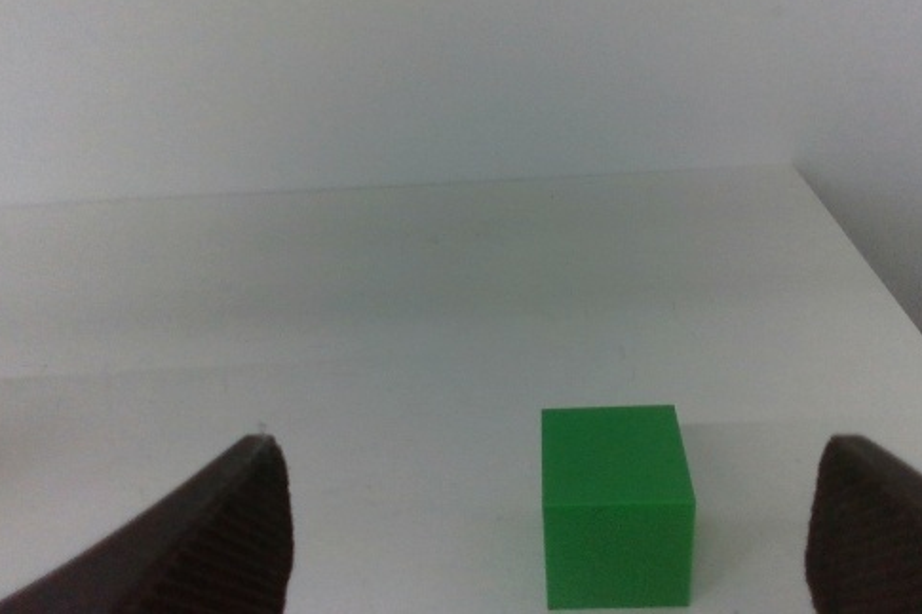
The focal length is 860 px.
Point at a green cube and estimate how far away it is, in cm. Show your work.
Pixel: (614, 470)
Edges: (544, 509), (694, 504)
Size in pixels = √((694 - 544)² + (509 - 504)²) = 150 px
Real size ≈ 5.0 cm
Distance = focal length × real size / size in pixels = 860 × 5.0 / 150 = 28.7 cm
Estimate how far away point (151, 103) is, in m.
0.620
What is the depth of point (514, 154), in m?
0.645
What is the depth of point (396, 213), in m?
0.607
